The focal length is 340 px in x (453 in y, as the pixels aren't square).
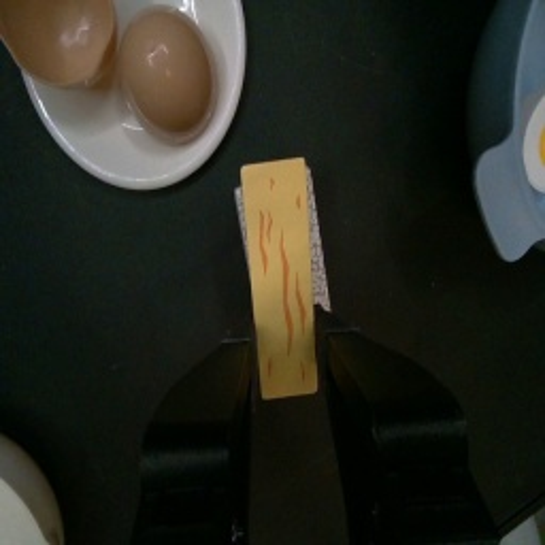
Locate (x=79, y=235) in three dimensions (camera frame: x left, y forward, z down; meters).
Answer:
(0.107, 0.183, -0.016)

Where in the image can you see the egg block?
[284, 273]

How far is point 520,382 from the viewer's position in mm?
229

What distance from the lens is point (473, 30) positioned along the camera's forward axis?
19.4 centimetres

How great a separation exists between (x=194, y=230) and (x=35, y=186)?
0.285ft

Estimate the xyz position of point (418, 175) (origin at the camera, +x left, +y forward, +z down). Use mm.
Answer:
(-87, 200, -45)

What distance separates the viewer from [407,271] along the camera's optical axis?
0.683 feet

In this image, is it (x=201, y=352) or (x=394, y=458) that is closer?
(x=394, y=458)

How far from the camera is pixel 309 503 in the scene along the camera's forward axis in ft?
0.71

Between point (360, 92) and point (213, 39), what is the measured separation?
0.08m

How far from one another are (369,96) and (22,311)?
8.55 inches

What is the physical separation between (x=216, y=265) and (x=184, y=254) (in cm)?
1.8

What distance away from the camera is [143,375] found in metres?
0.20

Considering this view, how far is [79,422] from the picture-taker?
195 millimetres

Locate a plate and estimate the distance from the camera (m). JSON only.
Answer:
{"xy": [81, 141], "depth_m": 0.170}

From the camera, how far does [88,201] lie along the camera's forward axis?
18.1 centimetres

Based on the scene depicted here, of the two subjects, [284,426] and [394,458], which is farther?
[284,426]

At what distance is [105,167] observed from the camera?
173mm
